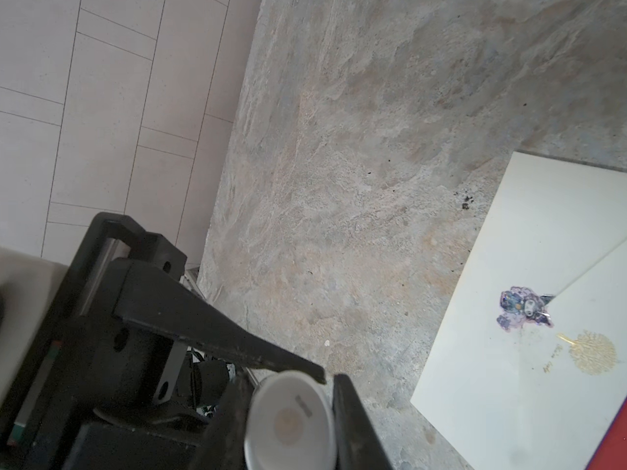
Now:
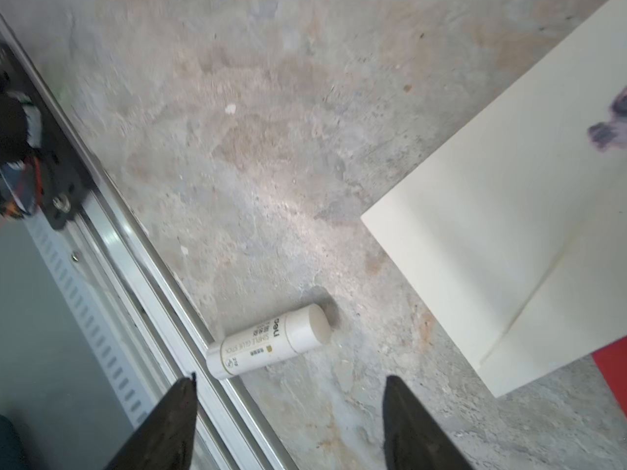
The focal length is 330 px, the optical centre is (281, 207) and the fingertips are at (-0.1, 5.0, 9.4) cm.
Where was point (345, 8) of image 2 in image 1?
[365, 278]
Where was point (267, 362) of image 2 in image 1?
out of view
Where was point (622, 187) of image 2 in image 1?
[527, 352]
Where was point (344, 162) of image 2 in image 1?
[391, 364]
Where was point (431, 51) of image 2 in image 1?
[410, 292]
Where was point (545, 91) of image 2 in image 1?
[467, 303]
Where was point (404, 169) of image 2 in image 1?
[422, 362]
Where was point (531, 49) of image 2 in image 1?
[453, 281]
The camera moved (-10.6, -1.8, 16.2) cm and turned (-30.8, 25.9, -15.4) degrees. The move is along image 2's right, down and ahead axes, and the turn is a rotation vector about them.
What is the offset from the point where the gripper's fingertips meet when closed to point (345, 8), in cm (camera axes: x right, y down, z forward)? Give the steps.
Same point in image 1: (365, 278)
Lens distortion: small
With the camera's turn undone = (365, 278) rotated by (30.8, -25.9, 15.4) degrees = (214, 94)
Shift in x = 214 - 345 = -131 px
Pixels from centre = 214 - 281 = -67 px
Depth = (focal length * move right - pixels from centre * move ahead) / shift = (330 * (-10.6) - (-67) * 16.2) / (-131) = (-3498 - (-1085.4)) / (-131) = -2412.6 / (-131) = 18.4 cm
Right of the camera ≈ 3.6 cm
Down from the camera ≈ -10.5 cm
Offset = (right, down, depth) - fingertips = (3.6, -10.5, 18.4) - (-0.1, 5.0, 9.4) = (3.7, -15.5, 9.0) cm
Is that point where the fingertips would close? no
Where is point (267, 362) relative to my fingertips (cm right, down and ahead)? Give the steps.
Same point in image 1: out of view, so can't triangulate
Depth ≈ 21.5 cm
Right of the camera ≈ -0.9 cm
Down from the camera ≈ 9.4 cm
Offset = (right, down, depth) - fingertips = (-0.9, 9.4, 21.5) - (-0.1, 5.0, 9.4) = (-0.8, 4.4, 12.1) cm
Is that point where the fingertips would close? no
